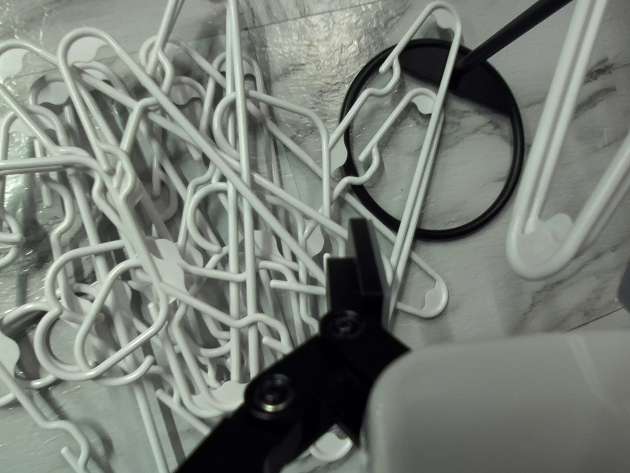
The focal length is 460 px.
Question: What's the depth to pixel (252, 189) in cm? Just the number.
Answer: 33.3

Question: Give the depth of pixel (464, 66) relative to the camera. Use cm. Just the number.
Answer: 36.1

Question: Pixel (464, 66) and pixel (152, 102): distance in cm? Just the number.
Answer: 23.3

